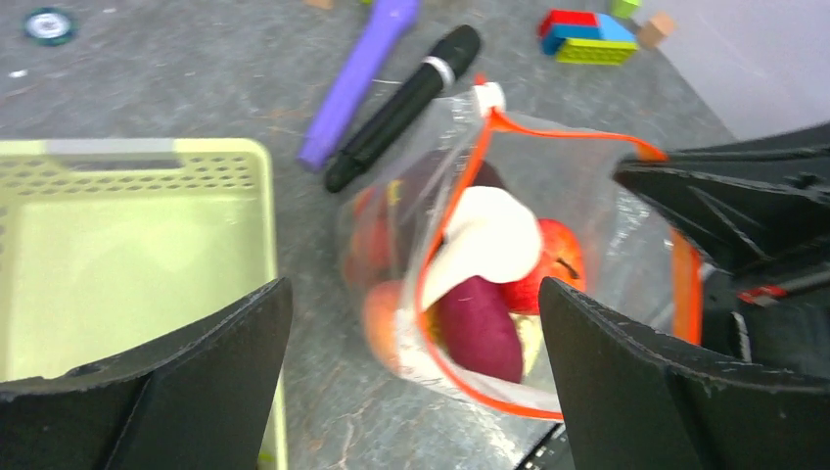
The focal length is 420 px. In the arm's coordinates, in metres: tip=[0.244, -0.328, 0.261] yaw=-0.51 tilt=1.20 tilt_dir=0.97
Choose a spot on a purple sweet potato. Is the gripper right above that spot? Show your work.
Purple sweet potato: pixel (477, 327)
Going straight down, the gripper lands at: (369, 328)
Gap right in the image ≈ 0.056 m
Gap up in the image ≈ -0.004 m
Image right, in the arm's axes = (cos(yaw), sin(yaw)) = (cos(-0.51), sin(-0.51)) = (0.873, -0.488)
Image up, in the arm's axes = (-sin(yaw), cos(yaw)) = (0.488, 0.873)
Move = gap right · image right + gap up · image up = 0.056 · (0.873, -0.488) + (-0.004) · (0.488, 0.873) = (0.047, -0.031) m
Target = tip + move = (0.244, -0.328) + (0.047, -0.031) = (0.291, -0.359) m
Distance to move = √(0.047² + (-0.031)²) = 0.056 m
Lined up (within 0.02 m)? 0.056 ≥ 0.02, so no
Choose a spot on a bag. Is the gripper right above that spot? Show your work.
Bag: pixel (511, 152)
Going straight down, the gripper lands at: (369, 328)
Gap right in the image ≈ 0.160 m
Gap up in the image ≈ 0.202 m
Image right, in the arm's axes = (cos(yaw), sin(yaw)) = (cos(-0.51), sin(-0.51)) = (0.873, -0.488)
Image up, in the arm's axes = (-sin(yaw), cos(yaw)) = (0.488, 0.873)
Move = gap right · image right + gap up · image up = 0.160 · (0.873, -0.488) + 0.202 · (0.488, 0.873) = (0.238, 0.098) m
Target = tip + move = (0.244, -0.328) + (0.238, 0.098) = (0.482, -0.230) m
Distance to move = √(0.238² + 0.098²) = 0.257 m
Lined up (within 0.02 m)? 0.257 ≥ 0.02, so no
